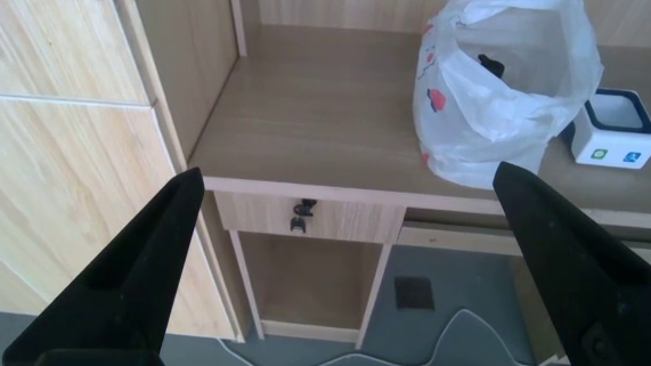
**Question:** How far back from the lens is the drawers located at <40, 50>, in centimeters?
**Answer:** ~39.5 centimeters

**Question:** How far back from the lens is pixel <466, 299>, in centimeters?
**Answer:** ~114.1 centimeters

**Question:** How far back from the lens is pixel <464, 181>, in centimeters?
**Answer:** ~52.1 centimeters

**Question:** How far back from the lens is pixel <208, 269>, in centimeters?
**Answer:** ~69.9 centimeters

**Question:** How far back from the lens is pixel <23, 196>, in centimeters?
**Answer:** ~57.6 centimeters

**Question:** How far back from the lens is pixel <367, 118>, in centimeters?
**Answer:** ~61.9 centimeters

